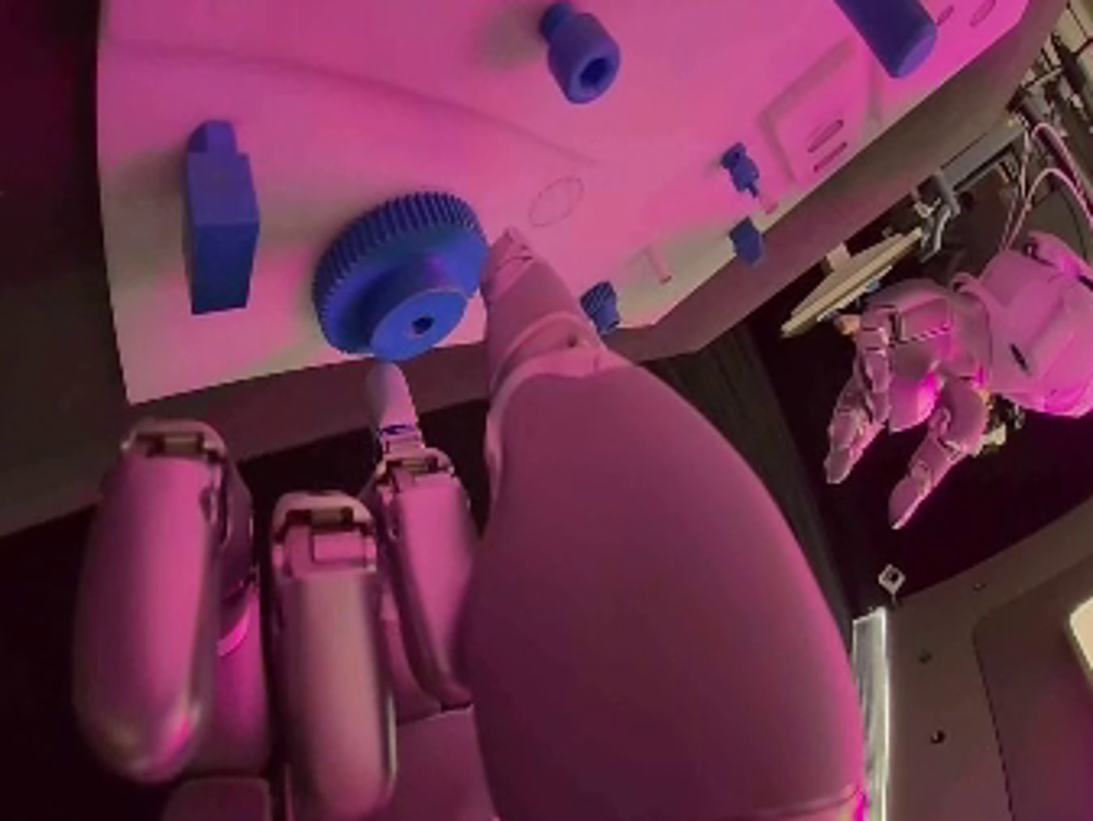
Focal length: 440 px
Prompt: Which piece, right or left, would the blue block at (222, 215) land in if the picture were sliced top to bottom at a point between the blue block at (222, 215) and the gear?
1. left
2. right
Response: 1.

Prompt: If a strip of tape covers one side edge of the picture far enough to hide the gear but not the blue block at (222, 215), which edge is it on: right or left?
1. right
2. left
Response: 1.

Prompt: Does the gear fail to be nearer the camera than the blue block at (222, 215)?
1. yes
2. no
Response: 1.

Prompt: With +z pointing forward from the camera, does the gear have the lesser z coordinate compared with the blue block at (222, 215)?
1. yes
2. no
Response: 2.

